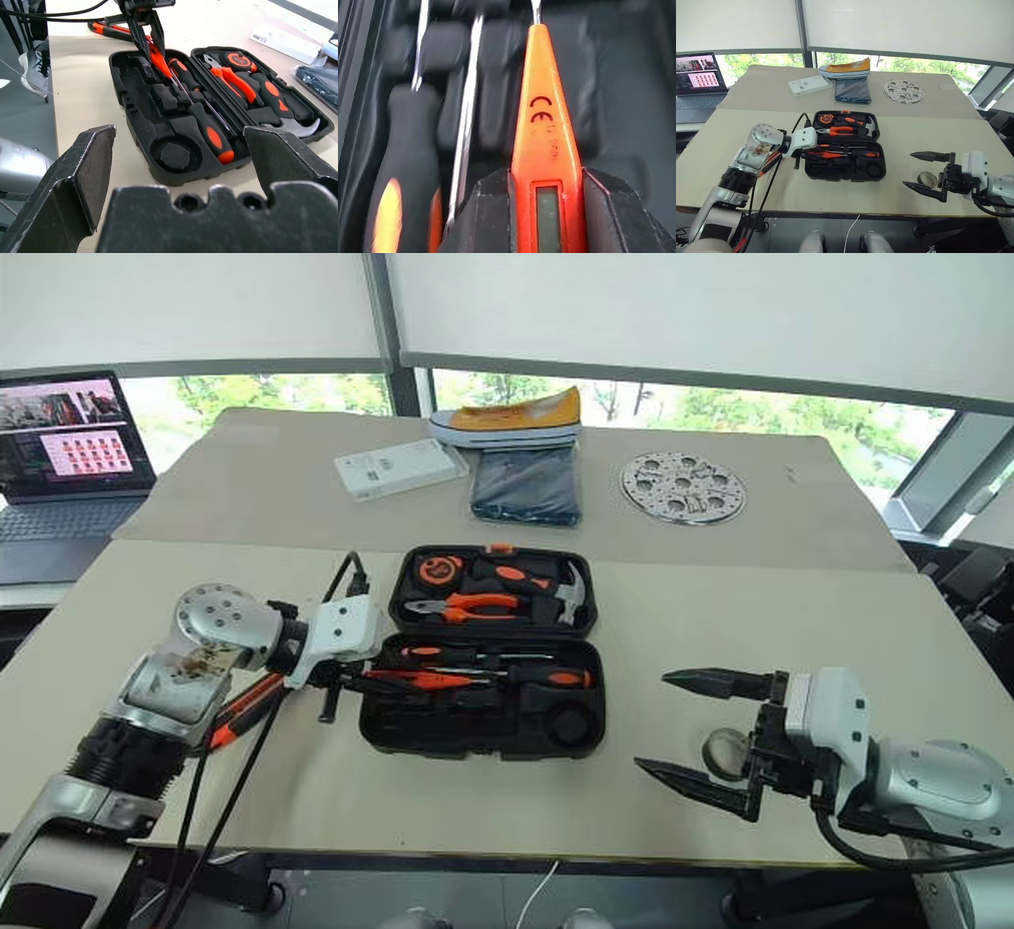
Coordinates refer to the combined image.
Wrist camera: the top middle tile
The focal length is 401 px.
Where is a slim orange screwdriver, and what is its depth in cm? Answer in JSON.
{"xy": [540, 171], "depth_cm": 9.0}
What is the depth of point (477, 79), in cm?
14.6
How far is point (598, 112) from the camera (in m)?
0.141
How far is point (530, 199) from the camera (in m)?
0.087
